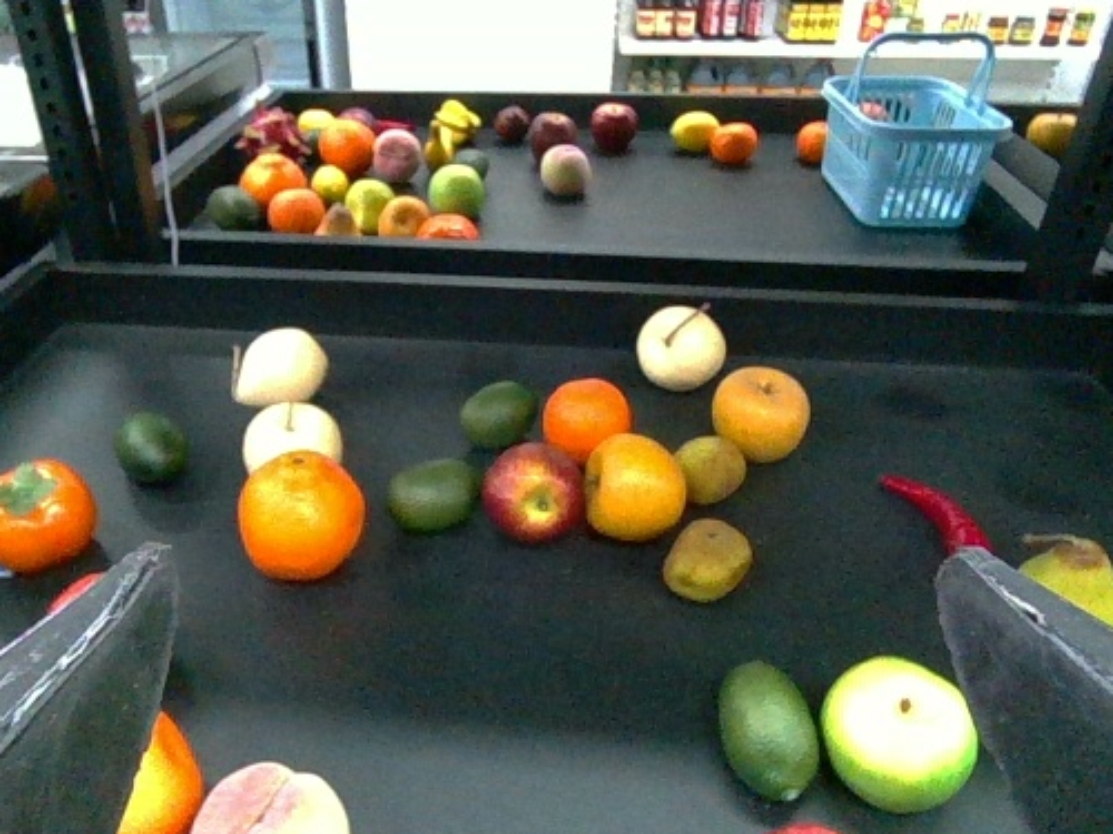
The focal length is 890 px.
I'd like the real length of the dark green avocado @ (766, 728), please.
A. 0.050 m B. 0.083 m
B
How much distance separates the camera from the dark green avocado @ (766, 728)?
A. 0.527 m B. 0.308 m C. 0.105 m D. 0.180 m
A
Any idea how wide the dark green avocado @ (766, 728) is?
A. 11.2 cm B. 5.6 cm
B
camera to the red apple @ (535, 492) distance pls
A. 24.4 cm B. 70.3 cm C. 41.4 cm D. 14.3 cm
B
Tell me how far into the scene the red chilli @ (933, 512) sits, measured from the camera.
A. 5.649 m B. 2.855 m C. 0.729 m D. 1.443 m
C
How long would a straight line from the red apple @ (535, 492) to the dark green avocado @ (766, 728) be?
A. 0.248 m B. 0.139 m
A
